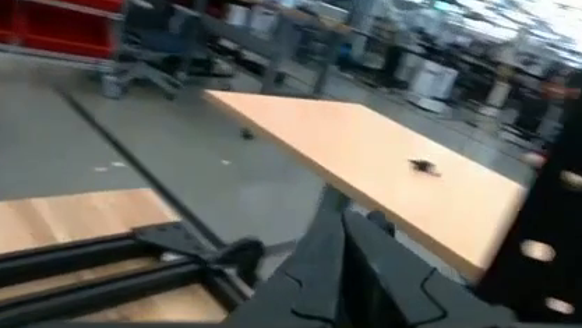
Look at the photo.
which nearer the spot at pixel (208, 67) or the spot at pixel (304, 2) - the spot at pixel (304, 2)
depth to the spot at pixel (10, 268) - 1.2 feet
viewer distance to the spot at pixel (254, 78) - 12.2 feet
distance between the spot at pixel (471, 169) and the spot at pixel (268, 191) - 4.7 feet
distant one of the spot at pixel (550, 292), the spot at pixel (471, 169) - the spot at pixel (471, 169)
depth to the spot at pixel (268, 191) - 8.3 feet
